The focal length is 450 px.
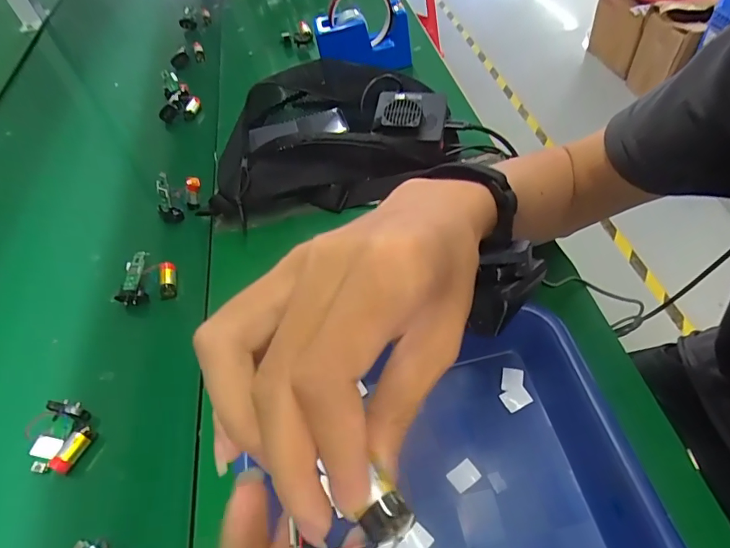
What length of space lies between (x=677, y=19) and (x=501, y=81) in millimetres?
668

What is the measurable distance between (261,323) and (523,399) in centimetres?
25.4

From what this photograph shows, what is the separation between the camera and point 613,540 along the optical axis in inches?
10.78

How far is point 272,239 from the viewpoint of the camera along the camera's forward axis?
0.525m

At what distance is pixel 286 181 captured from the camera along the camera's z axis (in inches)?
19.77

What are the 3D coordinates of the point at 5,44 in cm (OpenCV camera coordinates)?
(-79.2, -50.5, 99.1)

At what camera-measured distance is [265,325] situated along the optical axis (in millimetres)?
149

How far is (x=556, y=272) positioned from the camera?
1.271ft

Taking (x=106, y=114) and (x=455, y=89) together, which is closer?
(x=455, y=89)

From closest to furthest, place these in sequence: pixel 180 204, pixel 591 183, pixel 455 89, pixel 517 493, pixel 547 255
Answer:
pixel 517 493 < pixel 591 183 < pixel 547 255 < pixel 180 204 < pixel 455 89

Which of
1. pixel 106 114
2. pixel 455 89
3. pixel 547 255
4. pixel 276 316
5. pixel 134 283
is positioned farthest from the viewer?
pixel 106 114

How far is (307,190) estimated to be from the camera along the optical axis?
0.502 meters

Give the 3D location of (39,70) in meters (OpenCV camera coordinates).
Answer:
(-0.733, -0.457, 1.013)

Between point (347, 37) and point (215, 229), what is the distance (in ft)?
1.168

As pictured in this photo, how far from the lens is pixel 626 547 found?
10.61 inches

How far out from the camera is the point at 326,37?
637 millimetres

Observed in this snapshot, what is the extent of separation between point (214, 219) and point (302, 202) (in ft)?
0.346

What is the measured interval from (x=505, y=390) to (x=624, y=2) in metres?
2.222

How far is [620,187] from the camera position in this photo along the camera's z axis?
0.333 meters

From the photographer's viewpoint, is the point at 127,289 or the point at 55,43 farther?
the point at 55,43

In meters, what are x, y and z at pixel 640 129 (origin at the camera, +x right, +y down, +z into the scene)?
(0.175, -0.092, 0.287)

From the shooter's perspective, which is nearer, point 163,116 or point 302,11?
point 163,116

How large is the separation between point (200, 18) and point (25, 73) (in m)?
0.454
